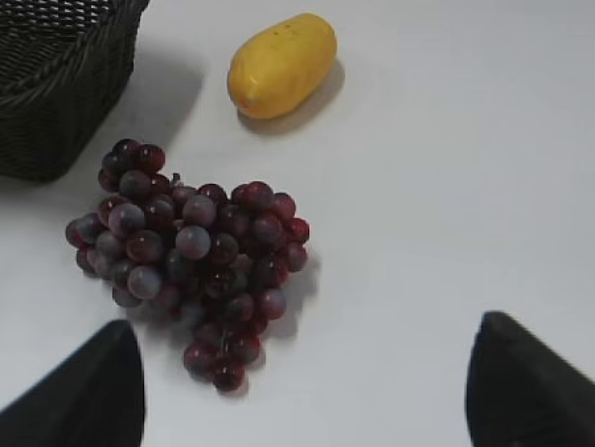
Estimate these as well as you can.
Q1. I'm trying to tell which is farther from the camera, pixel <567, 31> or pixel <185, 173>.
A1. Pixel <567, 31>

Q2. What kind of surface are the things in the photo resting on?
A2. They are resting on a plain, white surface.

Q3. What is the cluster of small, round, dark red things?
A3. A bunch of grapes

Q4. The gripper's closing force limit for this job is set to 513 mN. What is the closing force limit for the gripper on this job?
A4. The gripper's closing force limit is 513 mN.

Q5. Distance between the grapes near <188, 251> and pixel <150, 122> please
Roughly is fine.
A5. 19 centimeters

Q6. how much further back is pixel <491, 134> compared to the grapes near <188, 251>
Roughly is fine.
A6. 15 centimeters

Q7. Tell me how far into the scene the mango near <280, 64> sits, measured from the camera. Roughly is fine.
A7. 48 centimeters

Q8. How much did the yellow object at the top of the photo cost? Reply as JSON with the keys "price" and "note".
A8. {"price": null, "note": "The photo doesn't show what it cost, so I can't tell."}

